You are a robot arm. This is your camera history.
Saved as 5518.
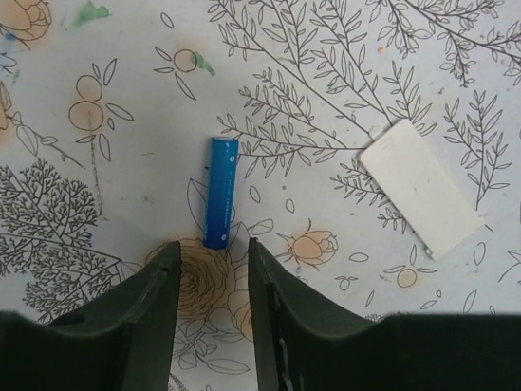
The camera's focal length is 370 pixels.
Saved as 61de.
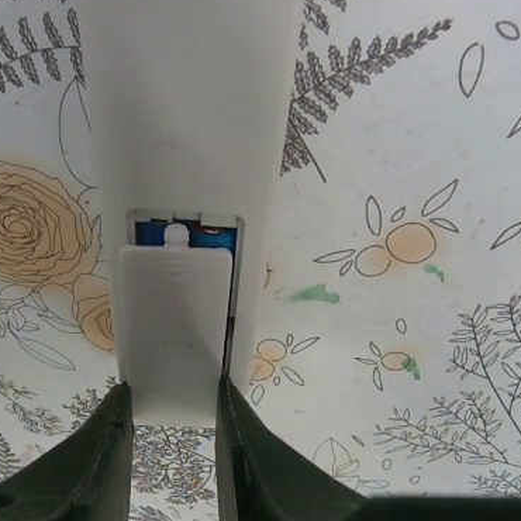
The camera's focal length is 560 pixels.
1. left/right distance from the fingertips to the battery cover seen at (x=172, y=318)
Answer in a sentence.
My estimate is 0.1 cm to the left.
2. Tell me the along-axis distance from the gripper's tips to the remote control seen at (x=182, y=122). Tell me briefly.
Something like 0.7 cm.
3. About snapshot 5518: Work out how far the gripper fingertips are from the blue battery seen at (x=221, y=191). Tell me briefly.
About 2.5 cm straight-line.
